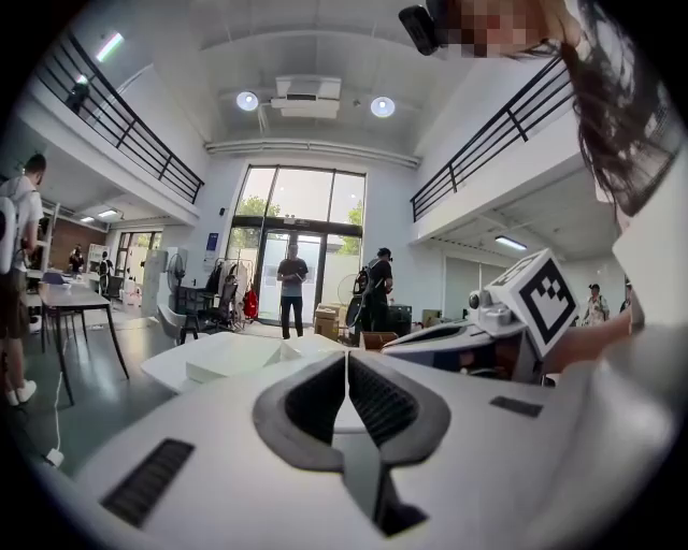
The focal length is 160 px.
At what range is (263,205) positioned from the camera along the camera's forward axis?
3.93 m

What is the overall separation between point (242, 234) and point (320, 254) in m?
2.19

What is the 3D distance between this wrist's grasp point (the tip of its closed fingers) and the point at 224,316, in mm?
3182

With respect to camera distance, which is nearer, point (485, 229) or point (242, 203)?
point (485, 229)

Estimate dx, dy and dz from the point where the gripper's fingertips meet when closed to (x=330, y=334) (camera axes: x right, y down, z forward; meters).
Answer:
(-0.277, 1.138, 2.850)

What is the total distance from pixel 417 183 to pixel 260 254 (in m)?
4.60

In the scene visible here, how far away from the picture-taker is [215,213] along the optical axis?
3.44 meters

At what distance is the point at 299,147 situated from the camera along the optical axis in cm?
357.5

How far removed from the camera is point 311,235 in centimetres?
401.2

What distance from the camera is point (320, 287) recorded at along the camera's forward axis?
3.86m

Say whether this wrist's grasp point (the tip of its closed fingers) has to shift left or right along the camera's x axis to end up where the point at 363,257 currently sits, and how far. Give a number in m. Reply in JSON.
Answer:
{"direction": "right", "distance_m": 0.448}

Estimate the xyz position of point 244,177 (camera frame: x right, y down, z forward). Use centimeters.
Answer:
(-291.4, -276.5, 386.9)

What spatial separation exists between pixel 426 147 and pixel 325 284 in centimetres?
448.2

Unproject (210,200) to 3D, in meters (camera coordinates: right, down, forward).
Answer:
(-3.673, -1.975, 3.442)

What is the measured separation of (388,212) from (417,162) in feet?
5.82

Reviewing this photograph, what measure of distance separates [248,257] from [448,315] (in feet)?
18.16

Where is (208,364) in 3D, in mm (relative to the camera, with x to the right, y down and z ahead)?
(-517, 351, 453)

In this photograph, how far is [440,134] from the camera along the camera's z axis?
9.059ft

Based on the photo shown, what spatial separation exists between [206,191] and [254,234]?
203.0 cm

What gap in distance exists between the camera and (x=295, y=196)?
4.05m

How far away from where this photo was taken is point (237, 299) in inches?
121.04

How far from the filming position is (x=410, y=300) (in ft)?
12.51

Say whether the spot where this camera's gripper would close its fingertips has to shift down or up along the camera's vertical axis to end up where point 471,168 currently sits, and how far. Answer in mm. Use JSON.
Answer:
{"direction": "up", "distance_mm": 1873}

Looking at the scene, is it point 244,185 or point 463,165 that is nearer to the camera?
point 463,165
